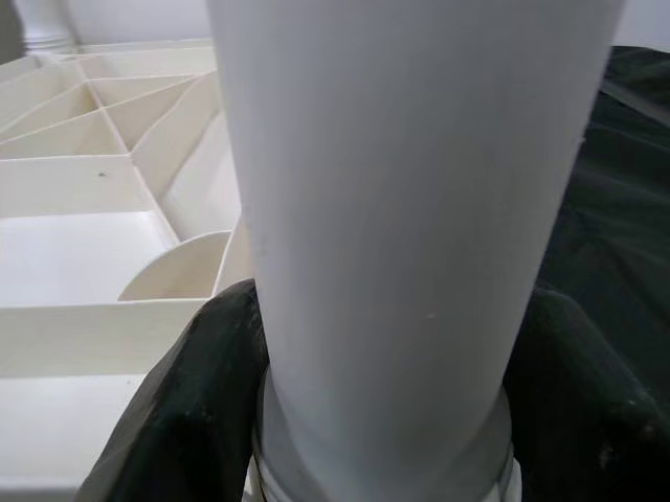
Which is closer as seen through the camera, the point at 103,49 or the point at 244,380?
the point at 244,380

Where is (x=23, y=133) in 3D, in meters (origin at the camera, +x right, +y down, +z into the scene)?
(-0.198, -0.072, 0.268)

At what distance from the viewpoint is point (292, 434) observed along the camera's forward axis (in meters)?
0.06

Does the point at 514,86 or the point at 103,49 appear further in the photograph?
the point at 103,49

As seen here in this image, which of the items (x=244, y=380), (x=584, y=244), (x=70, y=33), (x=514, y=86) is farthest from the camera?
(x=70, y=33)

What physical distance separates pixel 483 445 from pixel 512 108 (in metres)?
0.05

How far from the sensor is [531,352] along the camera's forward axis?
0.211 ft

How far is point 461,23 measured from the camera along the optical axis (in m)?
0.04

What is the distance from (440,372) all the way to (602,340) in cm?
2.7

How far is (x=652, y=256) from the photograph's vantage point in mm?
245

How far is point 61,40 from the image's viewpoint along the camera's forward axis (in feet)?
1.54

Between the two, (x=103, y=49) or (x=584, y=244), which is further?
(x=103, y=49)

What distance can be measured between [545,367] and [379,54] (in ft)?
0.16

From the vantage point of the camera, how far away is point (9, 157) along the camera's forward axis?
240 mm

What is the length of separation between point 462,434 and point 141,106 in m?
0.32

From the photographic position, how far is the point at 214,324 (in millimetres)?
67

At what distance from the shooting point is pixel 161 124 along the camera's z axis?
275 millimetres

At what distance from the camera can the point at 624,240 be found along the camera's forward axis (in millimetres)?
258

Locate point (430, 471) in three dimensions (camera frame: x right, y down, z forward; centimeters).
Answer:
(1.3, 3.2, 5.9)

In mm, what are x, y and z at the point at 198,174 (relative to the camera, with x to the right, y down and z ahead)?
(-104, -55, 321)

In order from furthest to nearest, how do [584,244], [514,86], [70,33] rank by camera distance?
[70,33] → [584,244] → [514,86]

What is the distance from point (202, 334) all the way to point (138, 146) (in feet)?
0.70
